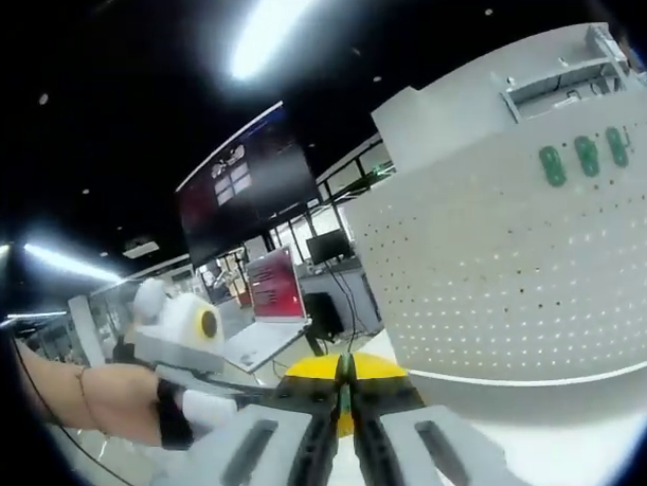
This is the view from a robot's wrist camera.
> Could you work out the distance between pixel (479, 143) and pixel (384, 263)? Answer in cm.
24.3 cm.
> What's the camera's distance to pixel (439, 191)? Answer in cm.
25.7 cm.
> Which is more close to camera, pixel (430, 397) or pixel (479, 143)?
Pixel (479, 143).
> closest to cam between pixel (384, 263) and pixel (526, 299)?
Pixel (526, 299).
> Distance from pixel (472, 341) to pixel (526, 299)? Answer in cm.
11.5 cm.
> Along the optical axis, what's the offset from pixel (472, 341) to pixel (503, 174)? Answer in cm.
-8.1 cm.
